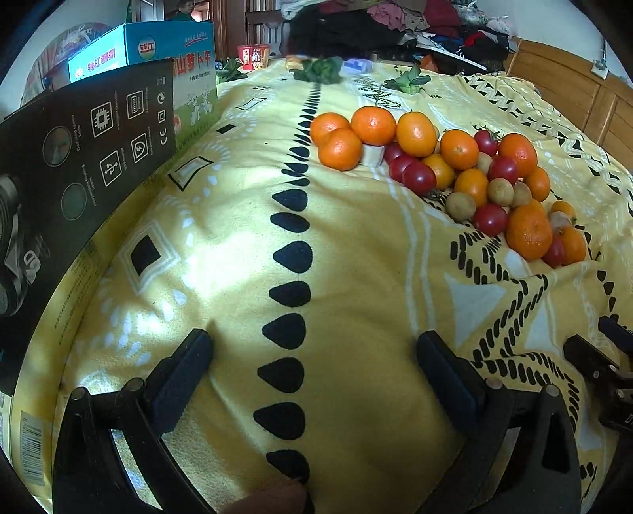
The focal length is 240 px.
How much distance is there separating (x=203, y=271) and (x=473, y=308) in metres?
0.131

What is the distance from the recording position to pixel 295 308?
0.095m

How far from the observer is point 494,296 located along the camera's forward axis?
103 mm

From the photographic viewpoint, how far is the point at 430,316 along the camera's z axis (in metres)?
0.098

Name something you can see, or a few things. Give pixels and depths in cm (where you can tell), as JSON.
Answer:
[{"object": "red cup", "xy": [253, 56]}, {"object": "blue-green carton", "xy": [158, 51]}, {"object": "wooden headboard", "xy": [574, 87]}, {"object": "black product box", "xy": [79, 158]}, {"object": "yellow patterned cloth", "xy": [356, 257], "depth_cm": 11.3}]

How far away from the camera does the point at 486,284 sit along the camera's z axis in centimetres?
10.8

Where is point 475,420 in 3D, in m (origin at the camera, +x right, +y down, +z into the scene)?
(0.048, 0.047, 0.050)

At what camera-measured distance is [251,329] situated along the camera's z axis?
8.8 centimetres

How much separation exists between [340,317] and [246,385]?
0.145 ft

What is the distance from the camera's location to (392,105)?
35.3cm

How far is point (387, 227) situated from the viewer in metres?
0.128

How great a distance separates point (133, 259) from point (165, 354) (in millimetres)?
62

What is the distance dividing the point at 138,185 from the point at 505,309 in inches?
8.55

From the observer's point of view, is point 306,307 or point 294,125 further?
point 294,125

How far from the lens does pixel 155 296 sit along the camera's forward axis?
3.76 inches

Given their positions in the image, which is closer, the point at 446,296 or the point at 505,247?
the point at 446,296

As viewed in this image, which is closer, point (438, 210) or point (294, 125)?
point (438, 210)

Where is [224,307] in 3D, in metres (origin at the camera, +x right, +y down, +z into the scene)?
(-0.038, 0.018, 0.094)
